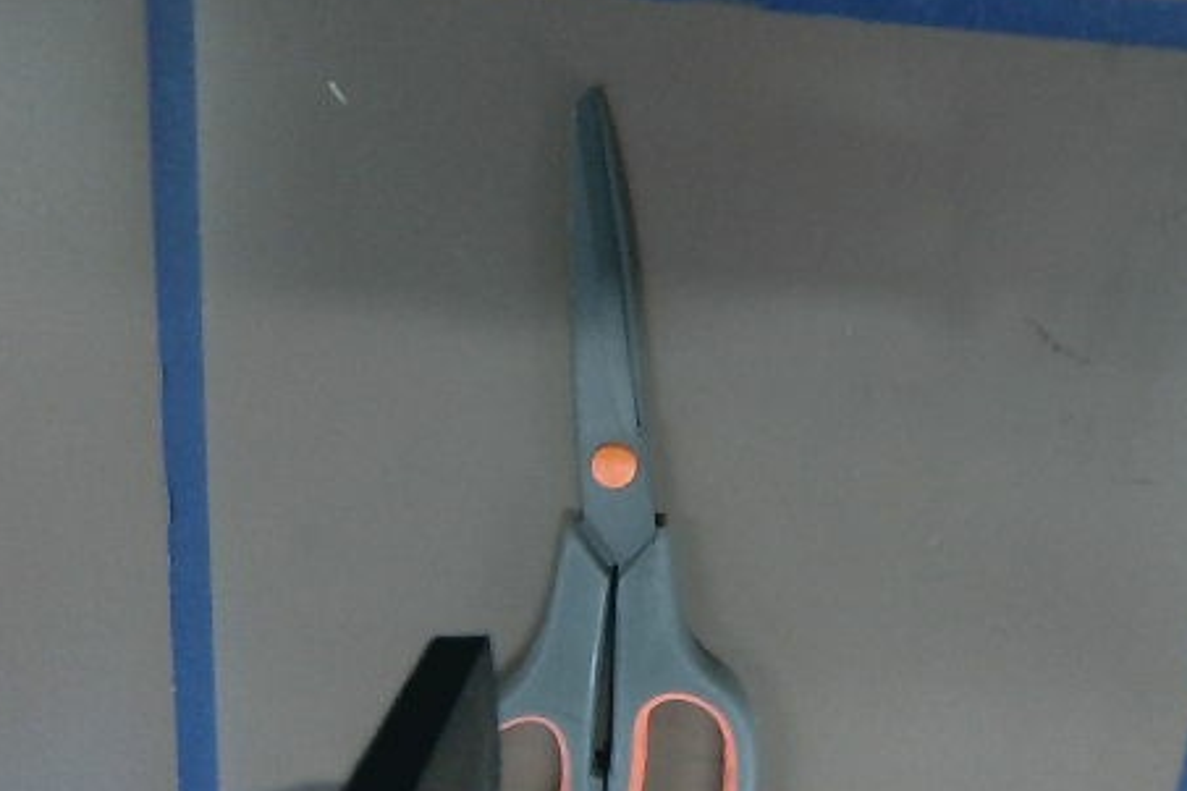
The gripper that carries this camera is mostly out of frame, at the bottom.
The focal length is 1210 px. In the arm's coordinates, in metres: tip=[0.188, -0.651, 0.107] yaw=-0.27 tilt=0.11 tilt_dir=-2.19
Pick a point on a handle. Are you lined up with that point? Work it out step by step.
Handle: pixel (664, 669)
Where the gripper would land: (837, 471)
Gap right in the picture ≈ -0.039 m
Gap up in the picture ≈ -0.045 m
Picture right, in the arm's axes = (cos(yaw), sin(yaw)) = (cos(-0.27), sin(-0.27)) = (0.964, -0.267)
Picture up, in the arm's axes = (-sin(yaw), cos(yaw)) = (0.267, 0.964)
Move = gap right * picture right + gap up * picture up = -0.039 * (0.964, -0.267) + (-0.045) * (0.267, 0.964) = (-0.050, -0.033) m
New position = tip + move = (0.188, -0.651) + (-0.050, -0.033) = (0.138, -0.684) m
Distance to move = sqrt((-0.050)^2 + (-0.033)^2) = 0.060 m
Lined up (within 0.02 m)? 0.060 >= 0.02, so no
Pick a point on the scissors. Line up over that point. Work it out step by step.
Scissors: pixel (611, 656)
Where the gripper would land: (837, 471)
Gap right in the picture ≈ -0.052 m
Gap up in the picture ≈ -0.044 m
Picture right, in the arm's axes = (cos(yaw), sin(yaw)) = (cos(-0.27), sin(-0.27)) = (0.964, -0.267)
Picture up, in the arm's axes = (-sin(yaw), cos(yaw)) = (0.267, 0.964)
Move = gap right * picture right + gap up * picture up = -0.052 * (0.964, -0.267) + (-0.044) * (0.267, 0.964) = (-0.062, -0.029) m
New position = tip + move = (0.188, -0.651) + (-0.062, -0.029) = (0.126, -0.680) m
Distance to move = sqrt((-0.062)^2 + (-0.029)^2) = 0.068 m
Lined up before the move (within 0.02 m)? 0.068 >= 0.02, so no
